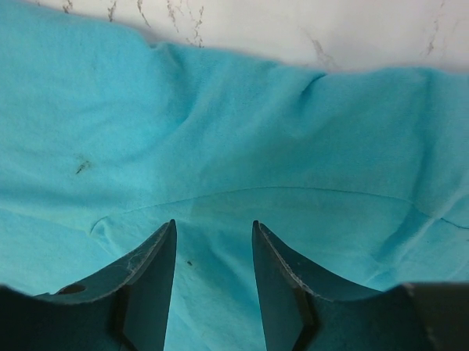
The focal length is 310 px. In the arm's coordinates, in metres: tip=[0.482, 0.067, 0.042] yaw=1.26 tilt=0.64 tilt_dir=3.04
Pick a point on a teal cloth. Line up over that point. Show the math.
Teal cloth: pixel (107, 134)
Where the gripper would land: (217, 219)
Error right in the image ≈ -0.065 m
Error up in the image ≈ 0.044 m
Image right, in the arm's axes = (cos(yaw), sin(yaw)) = (cos(1.26), sin(1.26)) = (0.306, 0.952)
Image up, in the arm's axes = (-sin(yaw), cos(yaw)) = (-0.952, 0.306)
Move = error right × image right + error up × image up = -0.065 × (0.306, 0.952) + 0.044 × (-0.952, 0.306) = (-0.062, -0.048) m
New position = tip + move = (0.482, 0.067) + (-0.062, -0.048) = (0.420, 0.019) m
Length of the move = √((-0.062)² + (-0.048)²) = 0.078 m
Lined up to begin with (within 0.02 m)? 0.078 ≥ 0.02, so no
